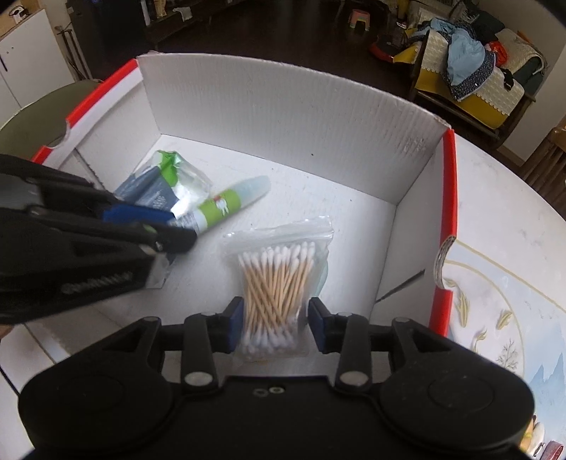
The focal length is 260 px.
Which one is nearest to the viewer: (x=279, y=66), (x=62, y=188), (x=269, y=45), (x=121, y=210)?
(x=62, y=188)

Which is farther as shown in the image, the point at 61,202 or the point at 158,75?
the point at 158,75

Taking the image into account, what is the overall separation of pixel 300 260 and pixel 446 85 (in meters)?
1.689

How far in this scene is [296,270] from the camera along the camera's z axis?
0.510ft

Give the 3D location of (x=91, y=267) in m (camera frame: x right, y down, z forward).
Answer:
(-0.061, 0.008, 0.071)

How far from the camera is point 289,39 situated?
1817 mm

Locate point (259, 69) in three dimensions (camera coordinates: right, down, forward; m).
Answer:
(-0.014, -0.132, 0.171)

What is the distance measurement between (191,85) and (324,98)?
12.2 centimetres

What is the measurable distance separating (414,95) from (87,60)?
2393mm

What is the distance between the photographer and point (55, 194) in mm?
109

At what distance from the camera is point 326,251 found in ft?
0.554

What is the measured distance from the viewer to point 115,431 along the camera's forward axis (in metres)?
0.033

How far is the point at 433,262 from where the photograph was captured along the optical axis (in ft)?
0.396

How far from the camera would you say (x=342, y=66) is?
162.6cm

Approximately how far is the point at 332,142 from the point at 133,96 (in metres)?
0.197

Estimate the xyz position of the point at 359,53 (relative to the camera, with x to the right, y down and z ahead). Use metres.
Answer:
(0.704, -1.619, 1.761)

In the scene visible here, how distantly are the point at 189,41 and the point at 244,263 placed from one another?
2592 millimetres

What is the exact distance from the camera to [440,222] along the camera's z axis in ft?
0.415

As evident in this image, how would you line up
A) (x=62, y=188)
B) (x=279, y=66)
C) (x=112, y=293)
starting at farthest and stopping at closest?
(x=279, y=66)
(x=62, y=188)
(x=112, y=293)

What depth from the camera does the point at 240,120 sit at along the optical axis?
0.224m

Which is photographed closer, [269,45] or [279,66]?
[279,66]

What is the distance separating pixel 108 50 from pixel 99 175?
1.895 m

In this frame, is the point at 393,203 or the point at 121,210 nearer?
the point at 121,210
